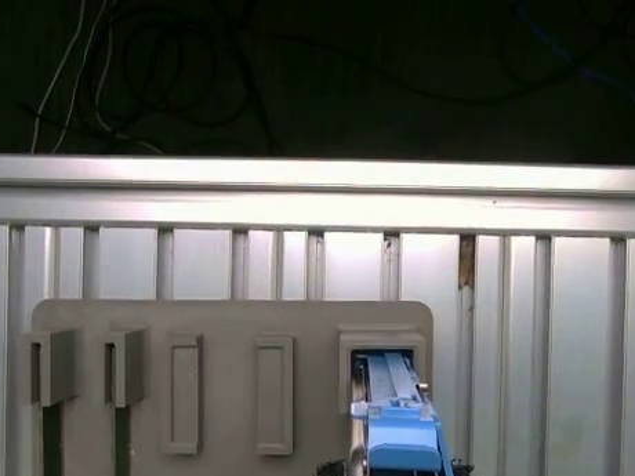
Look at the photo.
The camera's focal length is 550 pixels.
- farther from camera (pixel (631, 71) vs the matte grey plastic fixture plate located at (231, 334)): pixel (631, 71)
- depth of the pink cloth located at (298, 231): not found
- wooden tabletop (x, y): not visible
